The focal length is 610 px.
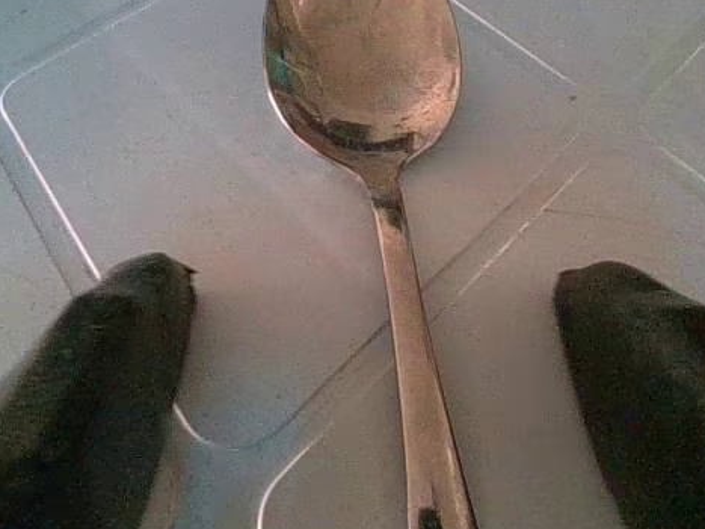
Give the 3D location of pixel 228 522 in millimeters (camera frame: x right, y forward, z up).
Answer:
(-18, 88, -37)

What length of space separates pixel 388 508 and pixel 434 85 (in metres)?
0.076

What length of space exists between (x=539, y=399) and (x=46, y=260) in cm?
8.9

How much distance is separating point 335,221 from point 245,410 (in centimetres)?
4.0

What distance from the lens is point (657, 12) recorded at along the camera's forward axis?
15.8cm

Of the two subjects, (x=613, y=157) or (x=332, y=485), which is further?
(x=613, y=157)

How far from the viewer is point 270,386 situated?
99 millimetres

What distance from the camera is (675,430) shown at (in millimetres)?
71

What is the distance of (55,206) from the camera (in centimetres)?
11.6

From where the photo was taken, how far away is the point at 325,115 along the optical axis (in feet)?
0.382

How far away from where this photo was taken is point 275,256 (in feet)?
0.366

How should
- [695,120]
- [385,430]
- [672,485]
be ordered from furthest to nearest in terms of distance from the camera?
1. [695,120]
2. [385,430]
3. [672,485]

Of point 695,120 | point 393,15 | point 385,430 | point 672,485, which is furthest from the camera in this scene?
point 695,120

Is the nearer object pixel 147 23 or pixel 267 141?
pixel 267 141

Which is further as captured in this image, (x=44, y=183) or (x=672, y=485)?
(x=44, y=183)

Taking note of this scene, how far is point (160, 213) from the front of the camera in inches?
4.54

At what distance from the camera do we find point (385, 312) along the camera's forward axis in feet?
0.350

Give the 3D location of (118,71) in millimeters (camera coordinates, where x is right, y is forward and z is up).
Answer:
(-55, 137, 45)

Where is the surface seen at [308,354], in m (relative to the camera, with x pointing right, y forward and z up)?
(-0.007, 0.102, -0.015)

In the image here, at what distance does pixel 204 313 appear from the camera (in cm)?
10.5

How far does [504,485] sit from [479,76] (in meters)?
0.091

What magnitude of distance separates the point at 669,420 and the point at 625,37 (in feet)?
0.371
